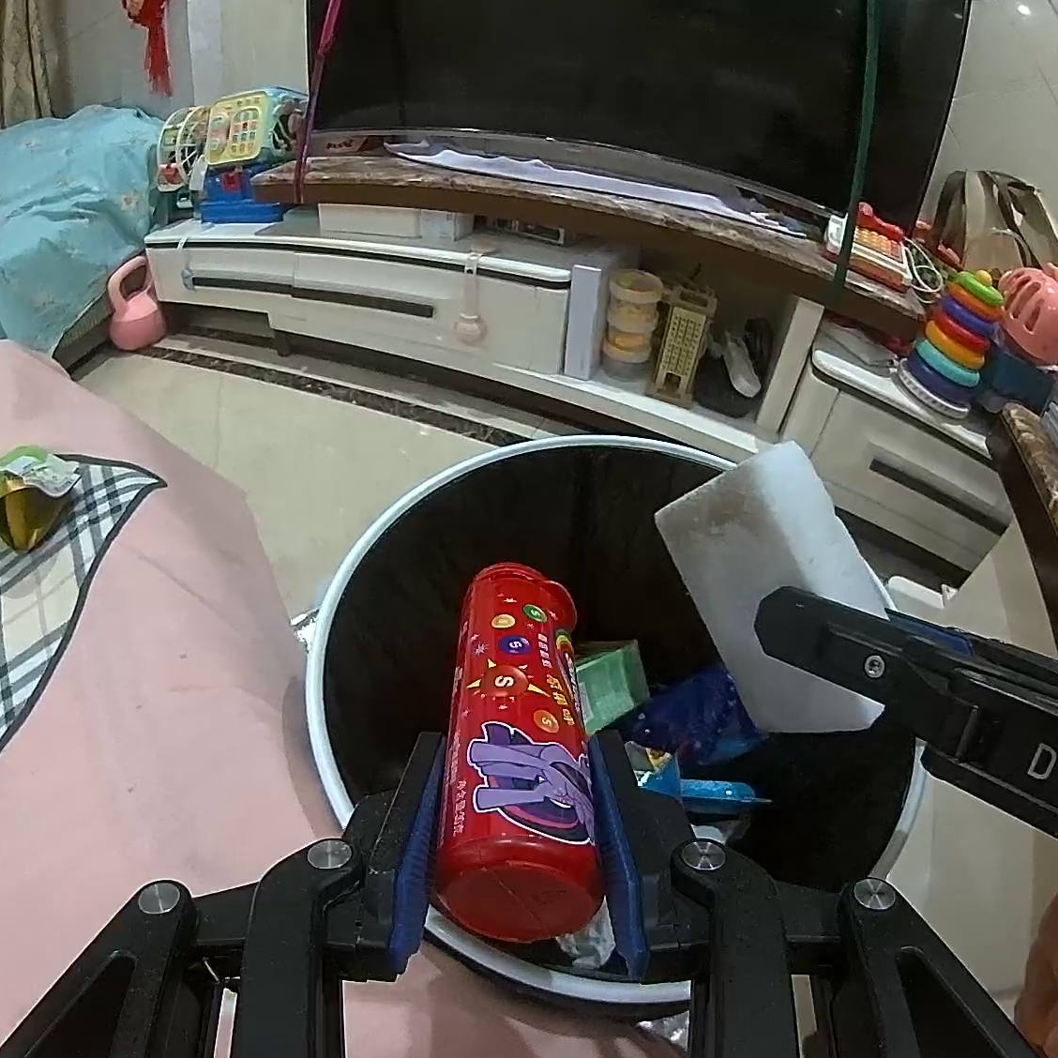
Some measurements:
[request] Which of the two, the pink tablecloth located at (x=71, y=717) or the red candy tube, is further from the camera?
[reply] the pink tablecloth
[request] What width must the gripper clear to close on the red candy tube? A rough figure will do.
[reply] 26 millimetres
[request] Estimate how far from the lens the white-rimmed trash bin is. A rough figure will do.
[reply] 170 millimetres
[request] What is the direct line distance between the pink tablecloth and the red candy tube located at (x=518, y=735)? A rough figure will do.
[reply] 179 millimetres
